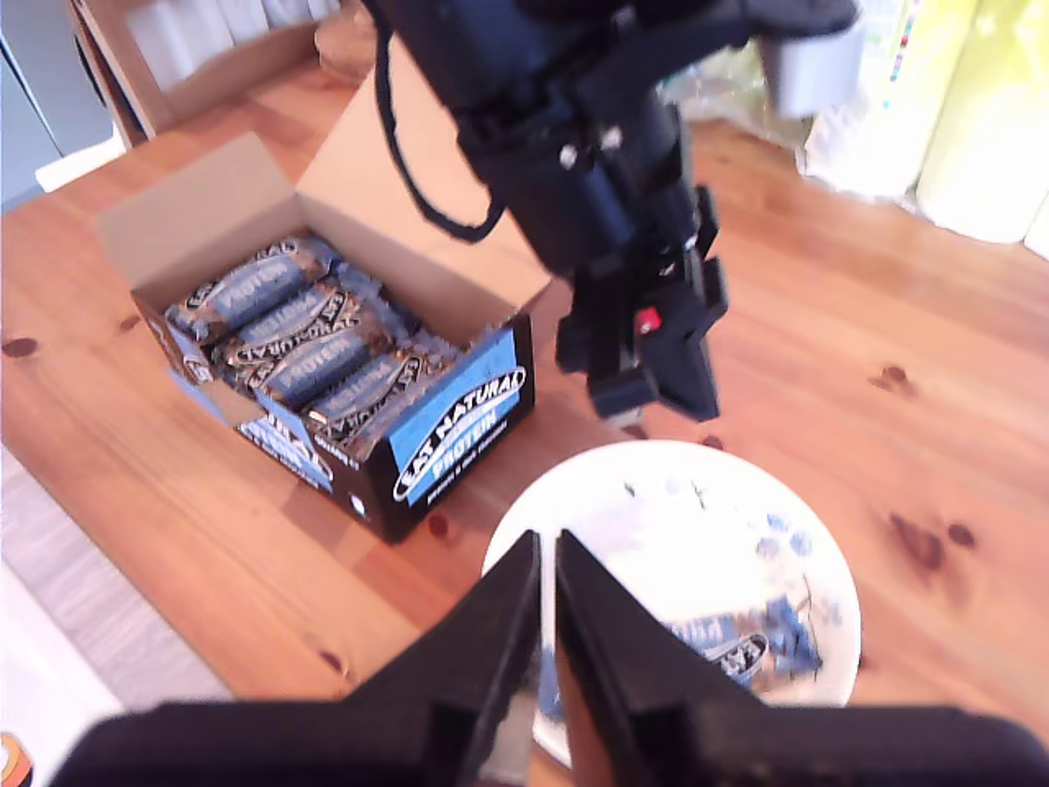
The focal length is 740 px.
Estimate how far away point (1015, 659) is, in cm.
38.8
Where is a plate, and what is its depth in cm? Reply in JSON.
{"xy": [705, 536], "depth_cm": 43.6}
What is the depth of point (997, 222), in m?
0.607
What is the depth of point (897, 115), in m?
0.599
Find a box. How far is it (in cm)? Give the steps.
Position in the image: (231, 204)
Edge pixels: (201, 159), (489, 446)
Apparent span = sqrt((489 - 201)**2 + (446 - 159)**2) = 407 px
Physical span ~ 29.3 cm
Distance = focal length * physical span / apparent span = 740 * 29.3 / 407 = 53.3 cm
